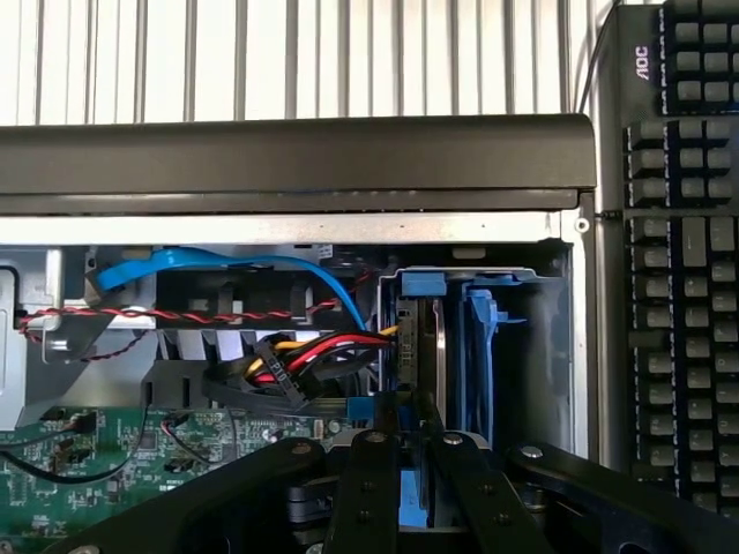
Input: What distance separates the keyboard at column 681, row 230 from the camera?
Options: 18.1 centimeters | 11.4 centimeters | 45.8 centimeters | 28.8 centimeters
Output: 28.8 centimeters
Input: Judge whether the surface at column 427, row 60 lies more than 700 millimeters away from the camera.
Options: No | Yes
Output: No
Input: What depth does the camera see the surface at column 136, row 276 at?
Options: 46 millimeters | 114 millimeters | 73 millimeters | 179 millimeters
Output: 179 millimeters
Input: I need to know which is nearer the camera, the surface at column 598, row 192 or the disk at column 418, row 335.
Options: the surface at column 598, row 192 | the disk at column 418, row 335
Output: the disk at column 418, row 335
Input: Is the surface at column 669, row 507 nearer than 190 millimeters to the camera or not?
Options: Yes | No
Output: Yes
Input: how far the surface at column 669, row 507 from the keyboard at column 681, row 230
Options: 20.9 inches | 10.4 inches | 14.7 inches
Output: 10.4 inches
